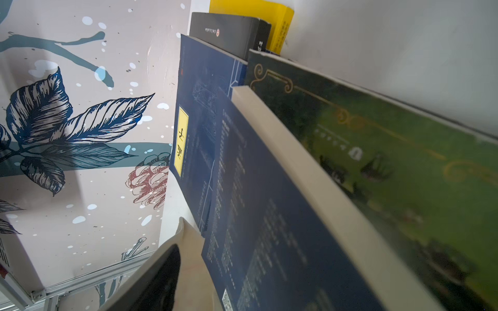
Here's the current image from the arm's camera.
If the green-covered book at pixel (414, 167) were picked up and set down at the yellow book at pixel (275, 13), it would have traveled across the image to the left.
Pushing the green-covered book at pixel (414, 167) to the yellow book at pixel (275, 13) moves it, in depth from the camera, farther
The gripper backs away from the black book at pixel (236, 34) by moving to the right.
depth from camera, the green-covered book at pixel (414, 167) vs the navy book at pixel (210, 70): closer
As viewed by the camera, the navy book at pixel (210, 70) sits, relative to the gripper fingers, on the left.
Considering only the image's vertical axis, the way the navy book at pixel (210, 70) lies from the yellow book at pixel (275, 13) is down.
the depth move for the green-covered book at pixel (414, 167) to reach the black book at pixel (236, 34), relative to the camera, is farther
